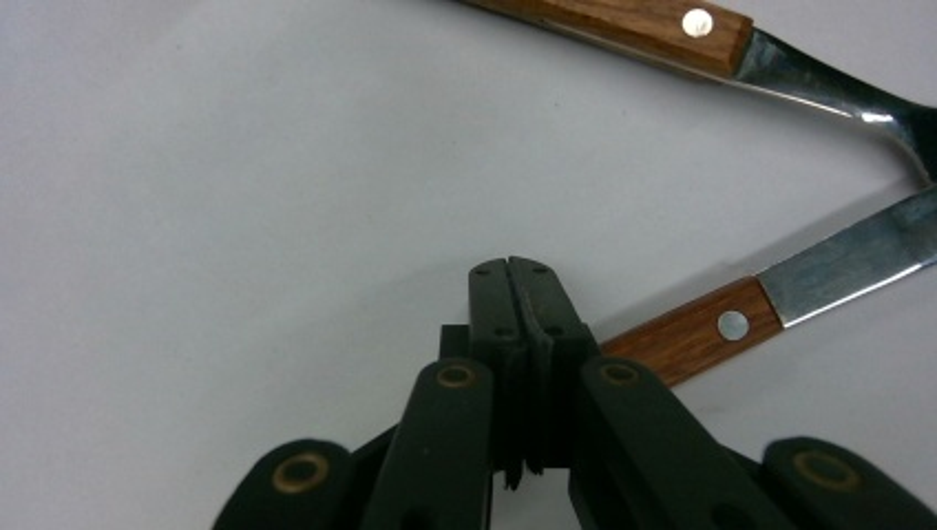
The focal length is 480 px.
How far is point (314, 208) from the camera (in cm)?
11.9
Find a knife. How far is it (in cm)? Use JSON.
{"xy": [882, 248], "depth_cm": 10.2}
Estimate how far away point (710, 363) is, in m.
0.104
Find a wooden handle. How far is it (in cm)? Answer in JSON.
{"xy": [677, 345], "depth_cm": 10.4}
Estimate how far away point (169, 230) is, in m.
0.123
